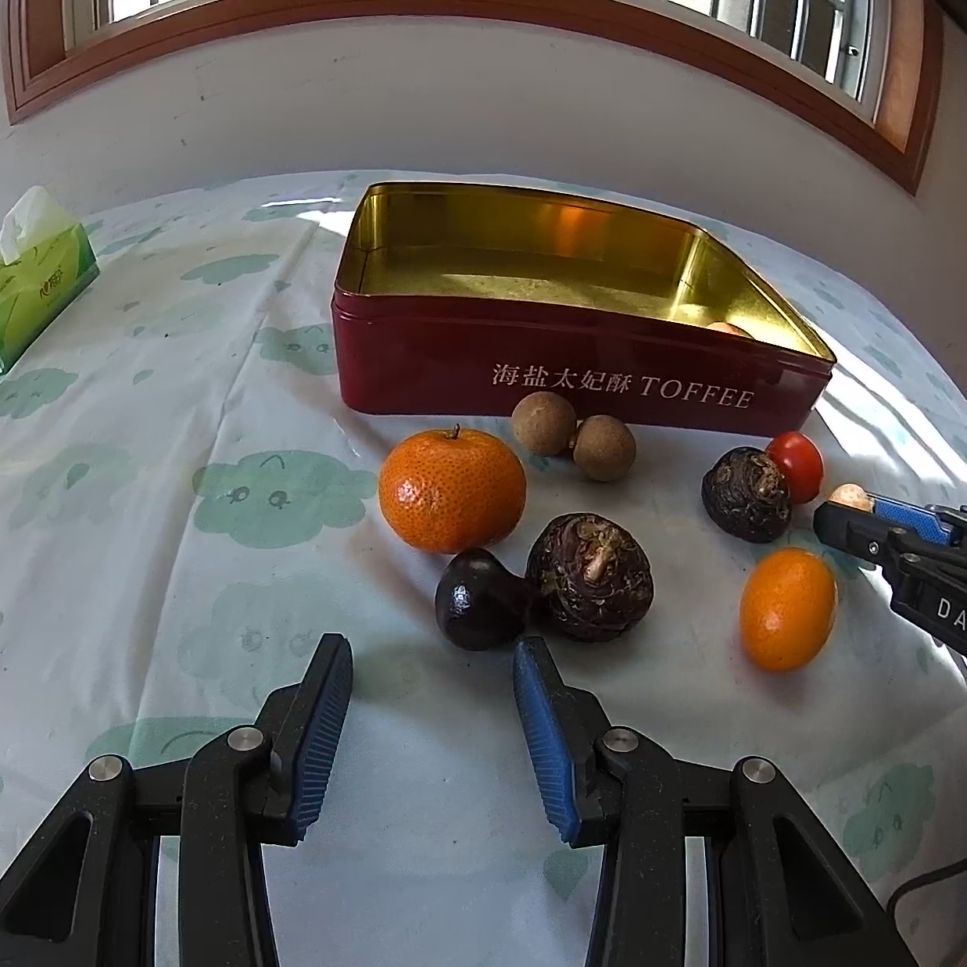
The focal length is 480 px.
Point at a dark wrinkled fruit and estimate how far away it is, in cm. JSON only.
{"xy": [746, 488], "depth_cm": 14.6}
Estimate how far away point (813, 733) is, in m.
0.11
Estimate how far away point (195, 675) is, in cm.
12.1
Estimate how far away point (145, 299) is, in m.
0.25
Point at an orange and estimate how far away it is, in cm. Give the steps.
Pixel: (451, 488)
Edge pixels: (380, 504), (524, 475)
Size in pixels = √((524 - 380)² + (504 - 475)²) = 147 px
True size ≈ 4.1 cm
Depth = focal length × true size / size in pixels = 480 × 4.1 / 147 = 13.4 cm
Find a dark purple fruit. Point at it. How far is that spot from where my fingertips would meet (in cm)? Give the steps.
Where the fingertips would meet: at (429, 647), depth ≈ 13.1 cm
Dark purple fruit: at (481, 601), depth ≈ 11.9 cm
Forward = object depth - fingertip depth = 11.9 - 13.1 = -1.2 cm
Right of the fingertips ≈ 1.3 cm
Down from the fingertips ≈ -1.5 cm
Total distance = √(forward² + right² + down²) = √((-1.2)² + 1.3² + (-1.5)²) = 2.3 cm
